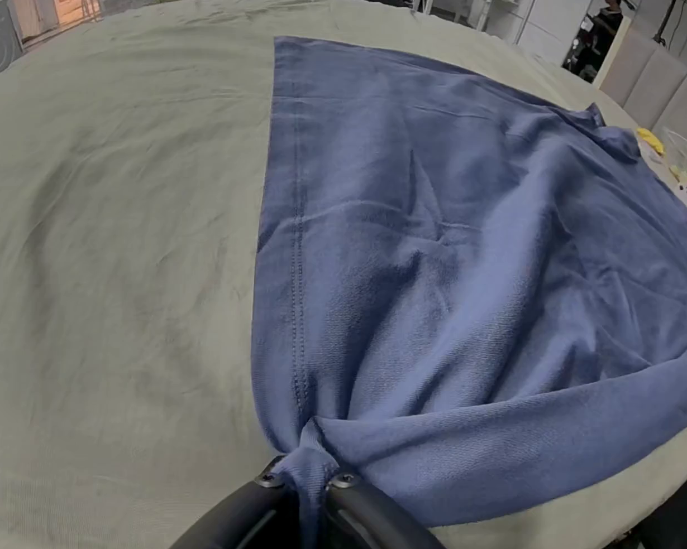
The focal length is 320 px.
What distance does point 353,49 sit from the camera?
32.4 centimetres

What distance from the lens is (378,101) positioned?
0.791 ft

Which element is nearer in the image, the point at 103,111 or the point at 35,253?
the point at 35,253

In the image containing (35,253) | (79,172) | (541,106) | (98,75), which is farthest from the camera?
(541,106)

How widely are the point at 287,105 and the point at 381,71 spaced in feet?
0.440

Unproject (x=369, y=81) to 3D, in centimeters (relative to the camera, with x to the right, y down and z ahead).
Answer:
(2.8, -18.0, 26.5)

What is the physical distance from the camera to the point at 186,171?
171 millimetres

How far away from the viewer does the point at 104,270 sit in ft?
0.428

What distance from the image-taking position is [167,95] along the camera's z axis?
216 mm

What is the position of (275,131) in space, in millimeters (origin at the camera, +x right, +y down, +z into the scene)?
(-43, -97, 200)

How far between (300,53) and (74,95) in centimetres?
24.5

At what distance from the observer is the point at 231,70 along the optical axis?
0.250 metres

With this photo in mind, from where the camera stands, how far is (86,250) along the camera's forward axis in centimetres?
13.2

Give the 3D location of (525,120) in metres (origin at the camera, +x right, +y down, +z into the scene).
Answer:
(0.199, -0.171, 0.290)

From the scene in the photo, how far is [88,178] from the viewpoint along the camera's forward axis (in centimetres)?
15.5

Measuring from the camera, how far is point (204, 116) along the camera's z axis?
0.199 m

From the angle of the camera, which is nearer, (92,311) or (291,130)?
(92,311)

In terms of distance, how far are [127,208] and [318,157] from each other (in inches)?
4.66

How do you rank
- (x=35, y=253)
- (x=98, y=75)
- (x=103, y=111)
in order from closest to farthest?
(x=35, y=253)
(x=103, y=111)
(x=98, y=75)

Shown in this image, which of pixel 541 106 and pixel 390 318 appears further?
pixel 541 106

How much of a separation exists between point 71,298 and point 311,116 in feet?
0.640

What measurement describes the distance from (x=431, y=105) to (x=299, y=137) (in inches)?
5.33

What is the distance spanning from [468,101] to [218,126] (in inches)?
9.50
